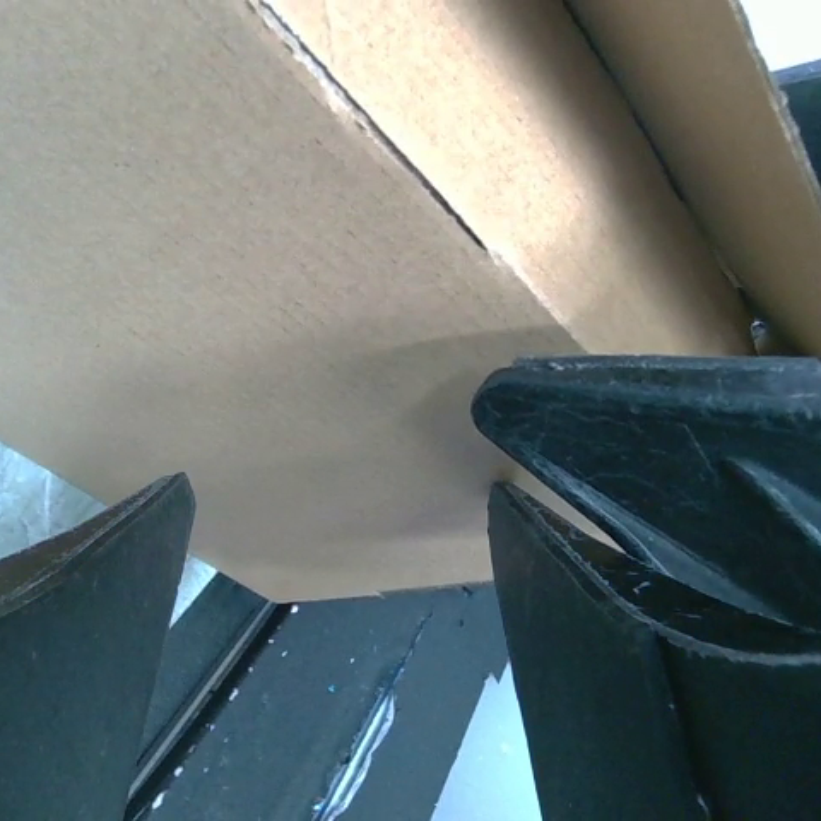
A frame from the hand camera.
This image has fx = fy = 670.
Operator: Estimate how far from the lens the cardboard at (154, 243) is.
Robot: 112 mm.
Operator: Could you work out how far sideways the hand needs to shift to line up with the cardboard at (154, 243)?
Robot: 29 mm to the left.
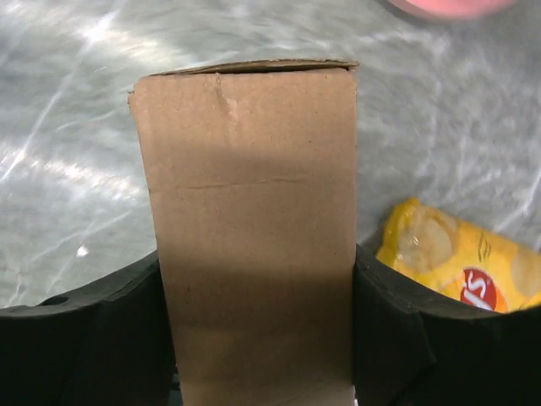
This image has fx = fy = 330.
Operator: Estimate how far from the lens the cardboard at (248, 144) is.
Robot: 93 mm.
Operator: Could you work out how far sideways the hand needs to shift to line up with the yellow bag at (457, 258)?
Robot: 164 mm to the right.
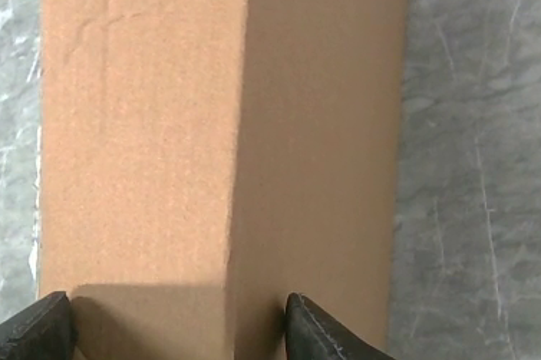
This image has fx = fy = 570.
Operator: Estimate how far from the lens the cardboard at (223, 35) is.
Robot: 131 mm.
Operator: Could you work out how far sideways the hand needs to shift to line up with the cardboard at (223, 35)?
Robot: 11 mm to the right.
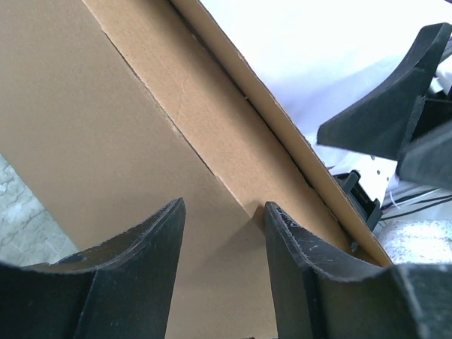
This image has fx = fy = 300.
Operator: Estimate how far from the lens the box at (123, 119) is.
Robot: 137 mm.
Operator: Could you work out how far sideways the hand needs to shift to line up with the box?
Robot: 46 mm to the left.
